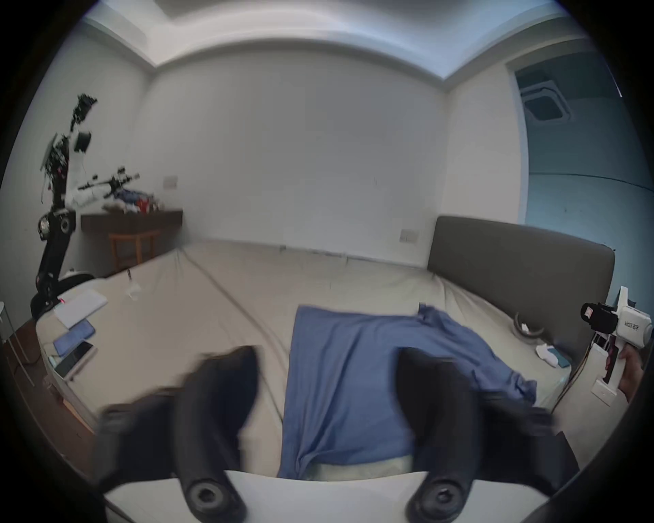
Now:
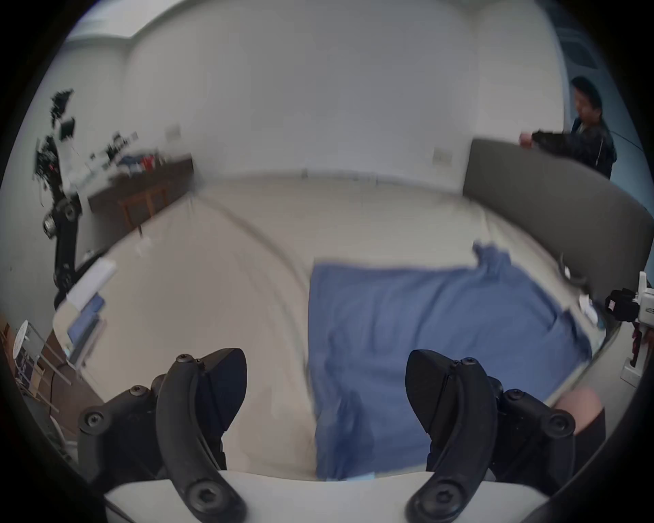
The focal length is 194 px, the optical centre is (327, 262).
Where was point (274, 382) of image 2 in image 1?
[251, 424]
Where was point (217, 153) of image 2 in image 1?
[206, 213]
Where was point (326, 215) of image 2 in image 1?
[299, 293]
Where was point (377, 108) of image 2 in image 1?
[353, 191]
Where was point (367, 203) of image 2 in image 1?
[336, 283]
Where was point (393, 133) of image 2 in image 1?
[365, 215]
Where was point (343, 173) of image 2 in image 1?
[318, 250]
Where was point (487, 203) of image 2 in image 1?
[449, 275]
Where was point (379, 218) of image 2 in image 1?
[345, 297]
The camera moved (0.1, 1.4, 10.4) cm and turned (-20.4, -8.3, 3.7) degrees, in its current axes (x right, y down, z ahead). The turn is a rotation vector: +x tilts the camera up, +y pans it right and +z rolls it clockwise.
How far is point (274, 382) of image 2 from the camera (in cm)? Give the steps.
In image 1: (251, 424)
Lens distortion: too large to triangulate
Depth by eye: about 22.0 cm
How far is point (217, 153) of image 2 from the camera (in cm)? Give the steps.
In image 1: (206, 213)
Lens distortion: too large to triangulate
Depth by eye: about 119.9 cm
